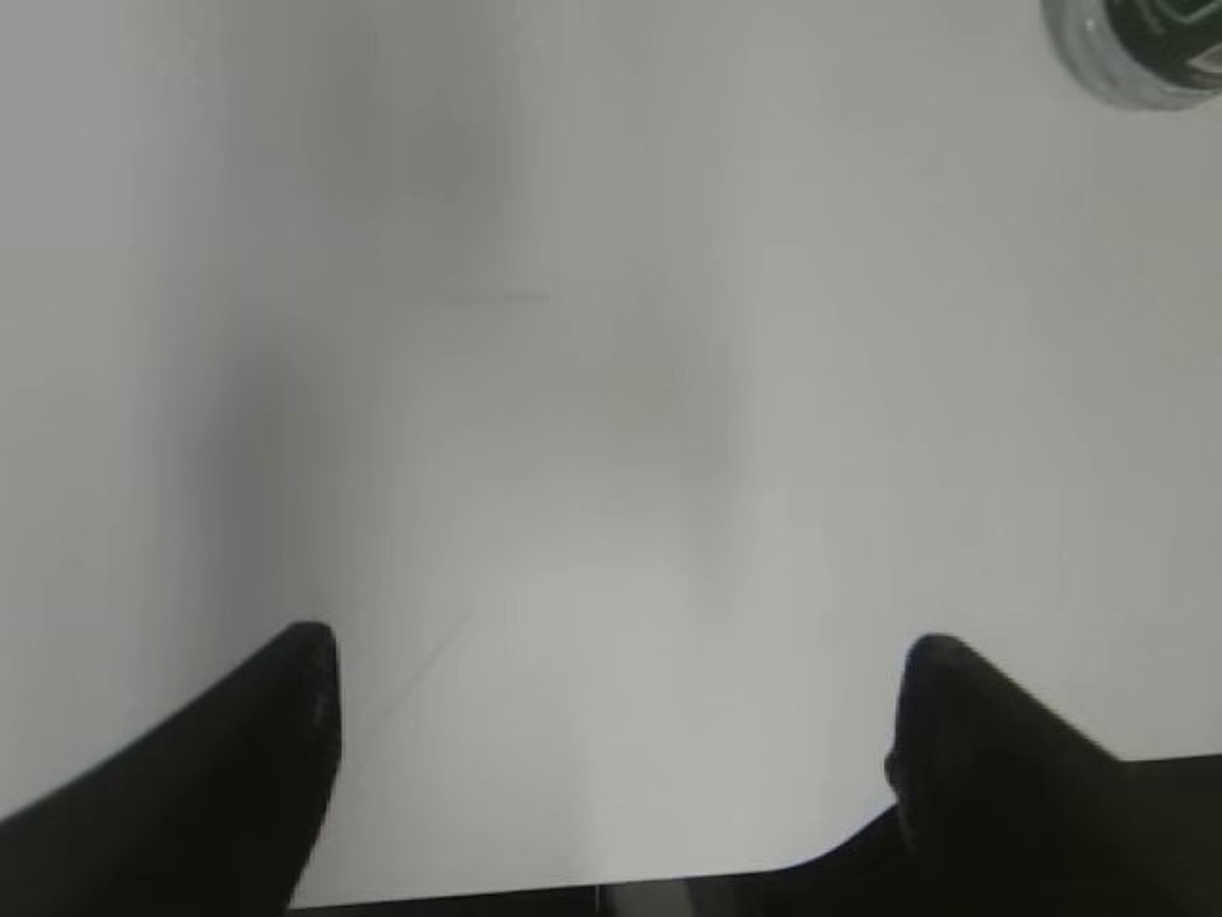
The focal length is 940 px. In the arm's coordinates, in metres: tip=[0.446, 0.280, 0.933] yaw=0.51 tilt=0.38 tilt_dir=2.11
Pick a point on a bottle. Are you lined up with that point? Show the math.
Bottle: at (1138, 52)
Where the gripper would land: (627, 541)
Offset right in the image ~ 0.133 m
Offset up in the image ~ 0.132 m
Image right, in the arm's axes = (cos(yaw), sin(yaw)) = (cos(0.51), sin(0.51)) = (0.873, 0.488)
Image up, in the arm's axes = (-sin(yaw), cos(yaw)) = (-0.488, 0.873)
Move = offset right * image right + offset up * image up = 0.133 * (0.873, 0.488) + 0.132 * (-0.488, 0.873) = (0.052, 0.180) m
New position = tip + move = (0.446, 0.280) + (0.052, 0.180) = (0.498, 0.460) m
Length of the move = sqrt(0.052**2 + 0.180**2) = 0.187 m
Lined up (within 0.02 m)? 0.187 >= 0.02, so no
